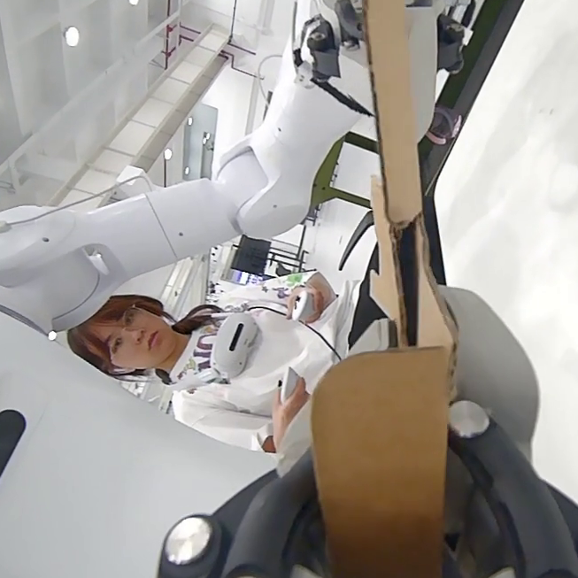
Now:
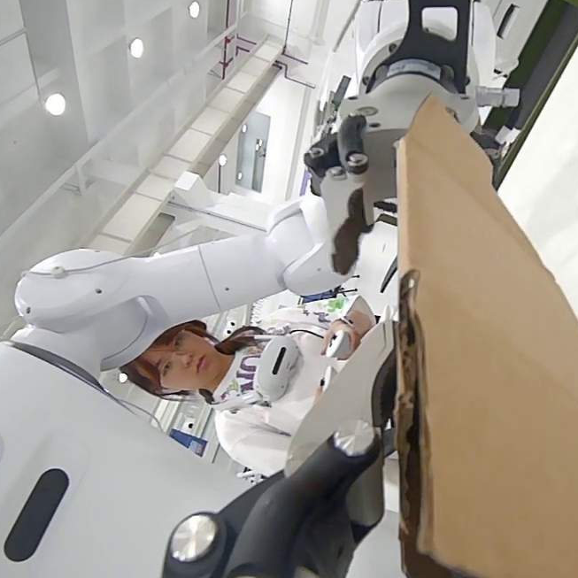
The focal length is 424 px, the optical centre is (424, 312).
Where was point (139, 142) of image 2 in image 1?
[76, 135]
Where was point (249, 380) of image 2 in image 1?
[206, 358]
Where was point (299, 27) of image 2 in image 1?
[245, 16]
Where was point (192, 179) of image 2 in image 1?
[135, 173]
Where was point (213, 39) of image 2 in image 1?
[154, 27]
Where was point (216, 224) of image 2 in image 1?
hidden
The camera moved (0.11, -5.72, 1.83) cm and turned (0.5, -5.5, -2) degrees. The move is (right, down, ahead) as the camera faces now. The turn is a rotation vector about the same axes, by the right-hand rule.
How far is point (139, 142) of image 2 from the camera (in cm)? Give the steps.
Same point in image 1: (76, 135)
Lens distortion: too large to triangulate
Estimated depth ≈ 525.9 cm
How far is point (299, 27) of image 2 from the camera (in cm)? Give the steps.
Same point in image 1: (245, 16)
Lens distortion: too large to triangulate
Estimated depth ≈ 606.2 cm
